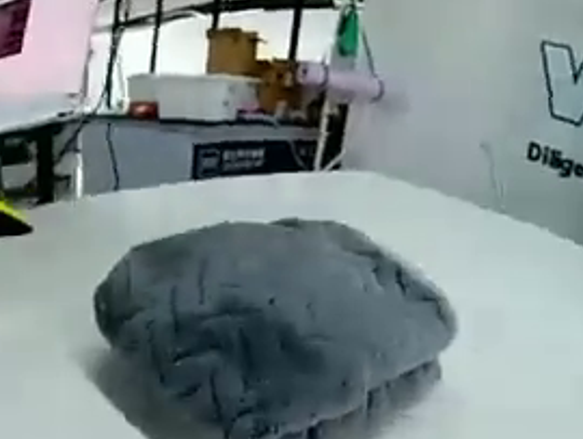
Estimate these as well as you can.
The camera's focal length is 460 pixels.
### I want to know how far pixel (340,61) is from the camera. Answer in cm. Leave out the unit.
233.9

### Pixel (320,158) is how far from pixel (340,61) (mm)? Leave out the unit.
600

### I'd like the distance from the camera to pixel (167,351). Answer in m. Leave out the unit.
0.199

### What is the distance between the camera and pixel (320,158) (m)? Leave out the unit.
2.660

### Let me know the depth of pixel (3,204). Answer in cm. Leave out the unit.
31.5

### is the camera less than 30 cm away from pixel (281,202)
no

